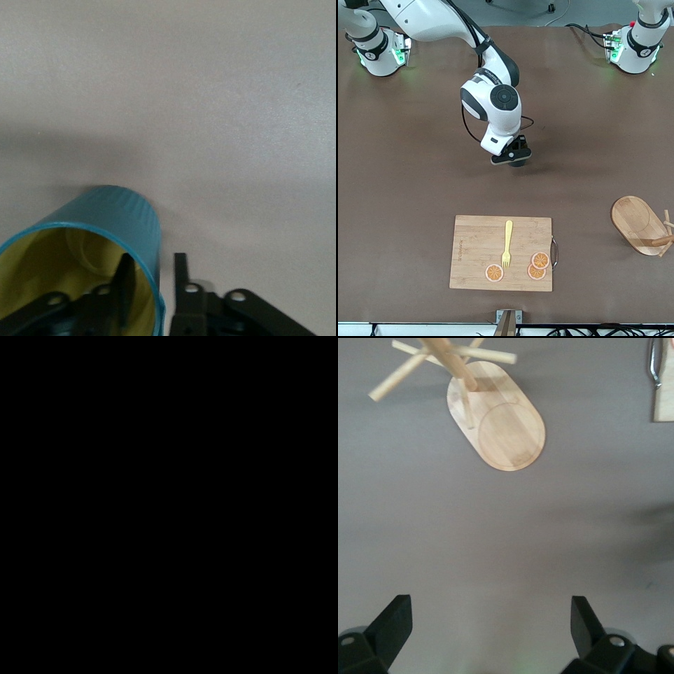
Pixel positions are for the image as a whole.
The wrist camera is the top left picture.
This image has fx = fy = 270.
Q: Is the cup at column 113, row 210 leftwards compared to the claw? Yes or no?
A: yes
